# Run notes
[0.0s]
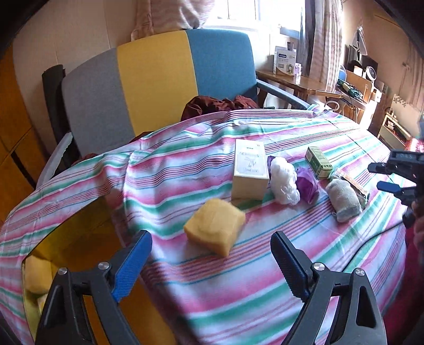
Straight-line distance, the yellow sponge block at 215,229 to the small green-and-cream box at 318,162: 24.7cm.
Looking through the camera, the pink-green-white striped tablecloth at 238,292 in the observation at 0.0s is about 16.0cm away.
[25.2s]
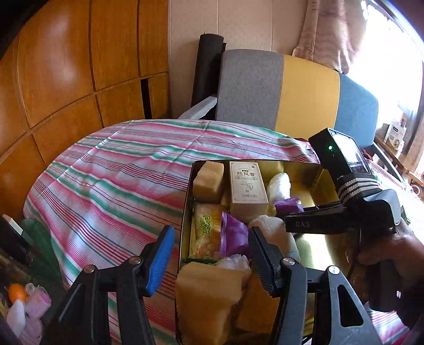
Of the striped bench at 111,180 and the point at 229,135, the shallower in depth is the striped bench at 111,180.
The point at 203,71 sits 87.9cm from the camera.
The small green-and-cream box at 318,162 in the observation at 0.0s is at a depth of 27.2cm.
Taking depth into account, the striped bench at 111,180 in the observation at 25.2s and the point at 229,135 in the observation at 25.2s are 33.7cm apart.
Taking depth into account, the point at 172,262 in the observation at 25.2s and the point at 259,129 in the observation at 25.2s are 42.9cm apart.
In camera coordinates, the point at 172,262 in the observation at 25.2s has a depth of 19.9cm.
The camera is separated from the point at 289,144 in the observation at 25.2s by 41.7cm.
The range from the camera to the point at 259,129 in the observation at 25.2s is 46.1cm.
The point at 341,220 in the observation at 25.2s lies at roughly 10.2cm from the camera.
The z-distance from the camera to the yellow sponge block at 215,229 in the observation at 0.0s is 18.5cm.
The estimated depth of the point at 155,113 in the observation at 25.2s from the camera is 106.3cm.
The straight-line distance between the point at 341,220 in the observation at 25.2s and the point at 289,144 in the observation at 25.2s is 36.7cm.
